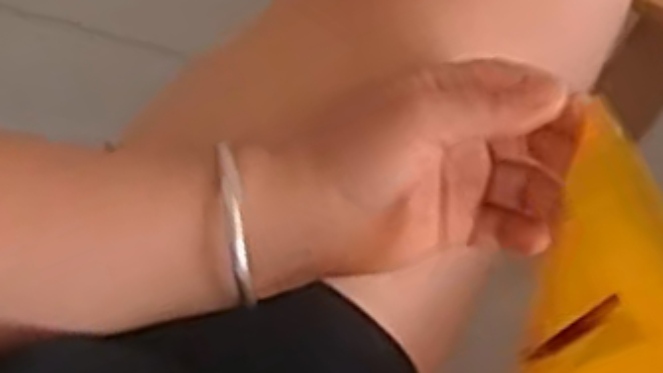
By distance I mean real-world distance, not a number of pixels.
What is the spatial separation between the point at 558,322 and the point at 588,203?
52mm

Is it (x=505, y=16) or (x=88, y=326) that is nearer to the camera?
(x=88, y=326)

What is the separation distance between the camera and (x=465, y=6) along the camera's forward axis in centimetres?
54.3

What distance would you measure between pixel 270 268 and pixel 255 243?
1.4cm

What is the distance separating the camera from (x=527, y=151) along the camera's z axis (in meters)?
0.52

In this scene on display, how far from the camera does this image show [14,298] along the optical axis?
448 mm

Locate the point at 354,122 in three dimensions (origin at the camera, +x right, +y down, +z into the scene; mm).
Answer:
(9, -25, 481)

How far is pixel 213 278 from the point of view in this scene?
47.7 cm

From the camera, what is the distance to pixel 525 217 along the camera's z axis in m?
0.52

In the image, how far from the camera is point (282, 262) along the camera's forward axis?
1.586 feet

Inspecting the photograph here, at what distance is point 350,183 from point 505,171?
8.3cm

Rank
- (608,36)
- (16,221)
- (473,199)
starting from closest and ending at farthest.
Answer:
(16,221), (473,199), (608,36)

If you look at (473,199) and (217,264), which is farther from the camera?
(473,199)

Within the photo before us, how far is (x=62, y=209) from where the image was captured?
17.61 inches

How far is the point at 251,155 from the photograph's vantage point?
483mm

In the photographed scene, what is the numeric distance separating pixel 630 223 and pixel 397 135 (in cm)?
9.5

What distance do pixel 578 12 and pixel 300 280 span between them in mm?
191

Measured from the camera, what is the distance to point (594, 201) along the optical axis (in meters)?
0.48

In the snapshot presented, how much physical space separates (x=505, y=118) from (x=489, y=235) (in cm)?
7.2

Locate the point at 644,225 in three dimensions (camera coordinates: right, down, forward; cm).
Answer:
(11.8, 1.5, 47.1)

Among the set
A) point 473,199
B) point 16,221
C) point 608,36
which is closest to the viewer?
point 16,221

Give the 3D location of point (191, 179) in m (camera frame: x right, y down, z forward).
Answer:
(-0.053, -0.003, 0.464)

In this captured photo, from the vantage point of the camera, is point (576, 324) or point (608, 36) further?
point (608, 36)
